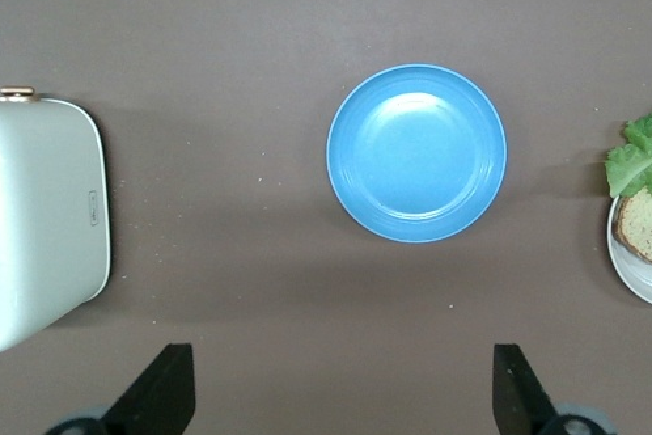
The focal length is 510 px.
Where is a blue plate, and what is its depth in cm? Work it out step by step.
Location: (415, 143)
Edge pixels: (326, 153), (506, 153)
Apparent span = 506 − 326 = 180 px
Actual span ≈ 20.0 cm
Depth = focal length × actual span / apparent span = 510 × 20.0 / 180 = 56.7 cm
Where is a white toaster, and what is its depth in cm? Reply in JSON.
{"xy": [30, 202], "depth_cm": 44.1}
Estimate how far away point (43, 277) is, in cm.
45.6
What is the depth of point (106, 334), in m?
0.601
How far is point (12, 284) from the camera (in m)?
0.427
